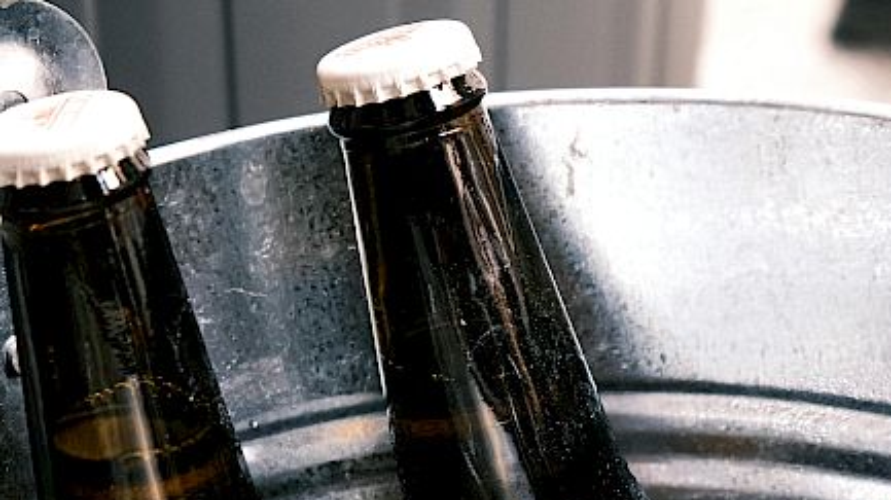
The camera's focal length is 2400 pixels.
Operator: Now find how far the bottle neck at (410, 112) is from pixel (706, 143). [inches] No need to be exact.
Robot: about 6 inches
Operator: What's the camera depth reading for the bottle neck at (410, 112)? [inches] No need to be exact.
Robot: about 17 inches
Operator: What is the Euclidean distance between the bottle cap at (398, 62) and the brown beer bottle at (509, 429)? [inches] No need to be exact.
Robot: about 3 inches
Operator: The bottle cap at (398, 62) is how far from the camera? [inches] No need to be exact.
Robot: about 17 inches
